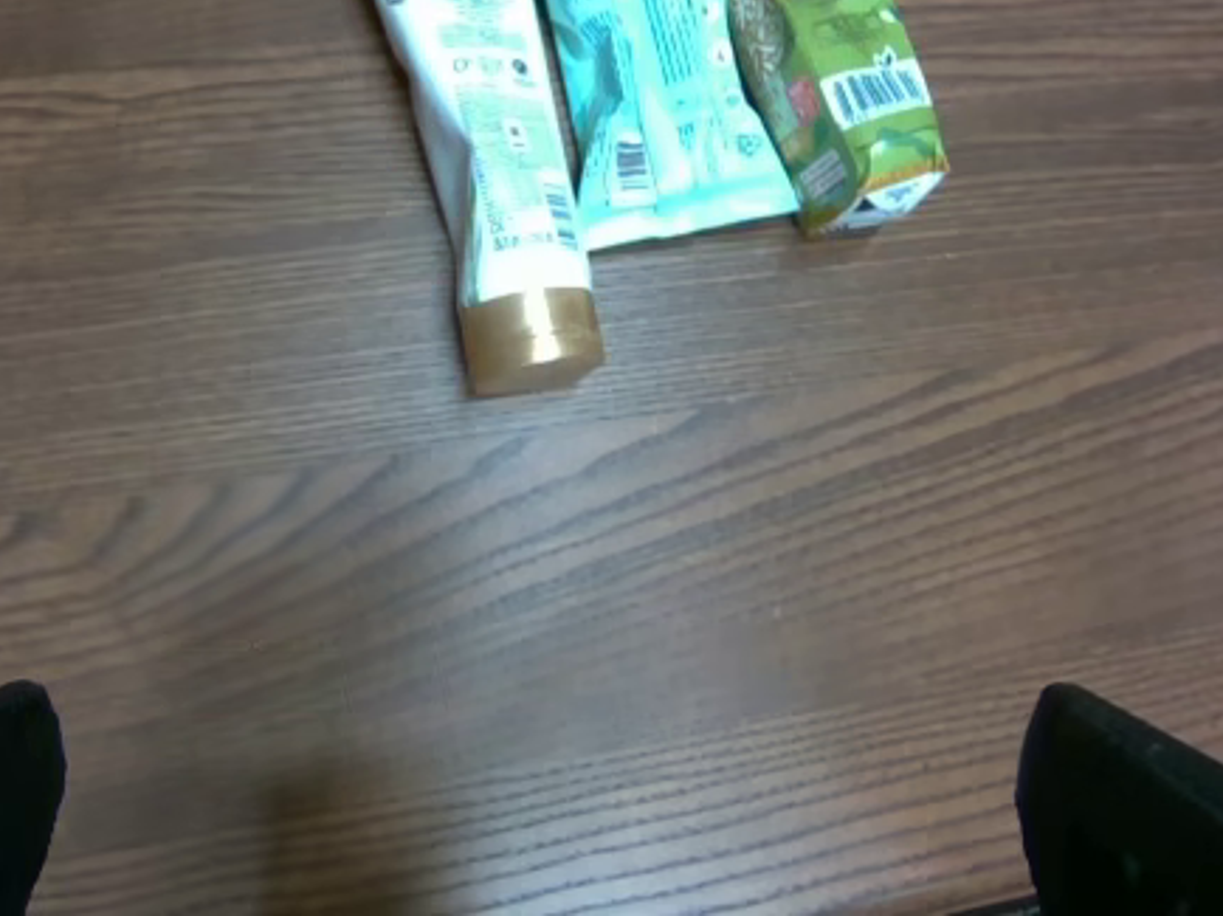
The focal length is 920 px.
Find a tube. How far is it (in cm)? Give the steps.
Pixel: (550, 333)
Endpoints: (427, 151), (555, 116)
Span in the image = sqrt((555 - 427)^2 + (151 - 116)^2) = 133 px
True span ≈ 4.8 cm
Distance = focal length * true span / span in the image = 920 * 4.8 / 133 = 33.2 cm
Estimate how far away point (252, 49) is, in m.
0.35
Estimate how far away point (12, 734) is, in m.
0.09
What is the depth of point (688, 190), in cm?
34.2
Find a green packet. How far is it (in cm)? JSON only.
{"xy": [832, 69], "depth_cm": 31.8}
